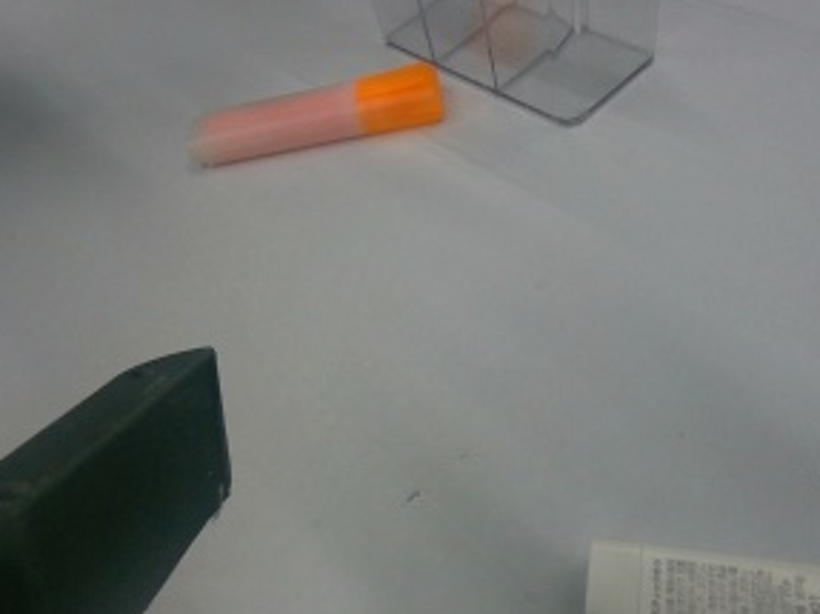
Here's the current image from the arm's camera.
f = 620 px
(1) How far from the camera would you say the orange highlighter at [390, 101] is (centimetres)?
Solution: Somewhere near 26.3 centimetres.
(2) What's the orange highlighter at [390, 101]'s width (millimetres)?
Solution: Best guess: 21 millimetres.
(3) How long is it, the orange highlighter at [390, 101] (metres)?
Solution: It's 0.112 metres long.
